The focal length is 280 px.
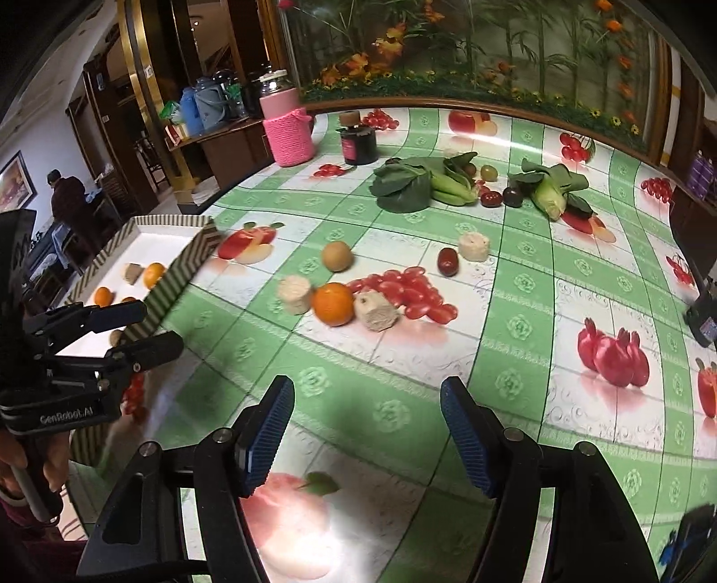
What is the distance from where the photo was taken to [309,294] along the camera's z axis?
217 millimetres

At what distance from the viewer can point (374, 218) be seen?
292mm

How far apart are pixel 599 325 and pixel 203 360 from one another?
340 millimetres

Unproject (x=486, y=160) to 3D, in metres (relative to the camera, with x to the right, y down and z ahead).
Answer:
(0.201, -0.246, 0.378)

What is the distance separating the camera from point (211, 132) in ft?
3.797

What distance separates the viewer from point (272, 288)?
0.243m

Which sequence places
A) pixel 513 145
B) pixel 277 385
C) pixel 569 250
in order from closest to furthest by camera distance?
pixel 277 385 < pixel 569 250 < pixel 513 145

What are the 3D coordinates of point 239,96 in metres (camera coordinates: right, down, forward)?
(-0.710, -1.188, 1.077)

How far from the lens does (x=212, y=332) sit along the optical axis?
8.64 inches

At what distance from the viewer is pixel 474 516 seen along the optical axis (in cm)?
11.3

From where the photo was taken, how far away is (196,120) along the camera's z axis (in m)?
1.132

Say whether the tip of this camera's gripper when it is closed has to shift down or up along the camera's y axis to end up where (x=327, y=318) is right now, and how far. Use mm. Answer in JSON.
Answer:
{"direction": "up", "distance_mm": 30}

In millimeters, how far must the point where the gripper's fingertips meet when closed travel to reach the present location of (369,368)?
54

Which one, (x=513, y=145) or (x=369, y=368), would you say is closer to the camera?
(x=369, y=368)

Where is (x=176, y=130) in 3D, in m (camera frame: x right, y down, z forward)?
(-1.298, -1.218, 1.252)

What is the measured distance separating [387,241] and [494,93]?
109.1cm

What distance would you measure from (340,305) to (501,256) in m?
0.157

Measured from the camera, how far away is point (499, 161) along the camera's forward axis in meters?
0.374

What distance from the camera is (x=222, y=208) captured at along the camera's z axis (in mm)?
376

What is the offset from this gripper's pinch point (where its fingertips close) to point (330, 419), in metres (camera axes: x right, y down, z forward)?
(-0.023, 0.033, 0.034)

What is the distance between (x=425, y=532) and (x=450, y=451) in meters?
0.052

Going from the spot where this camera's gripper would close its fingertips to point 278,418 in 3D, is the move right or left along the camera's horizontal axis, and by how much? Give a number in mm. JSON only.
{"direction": "left", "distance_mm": 34}

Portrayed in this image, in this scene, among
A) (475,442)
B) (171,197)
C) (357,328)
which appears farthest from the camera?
(171,197)

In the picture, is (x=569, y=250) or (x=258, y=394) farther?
(x=569, y=250)

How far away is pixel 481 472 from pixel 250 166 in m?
1.614

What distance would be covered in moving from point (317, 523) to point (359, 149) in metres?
0.451

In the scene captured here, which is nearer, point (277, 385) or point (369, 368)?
point (277, 385)
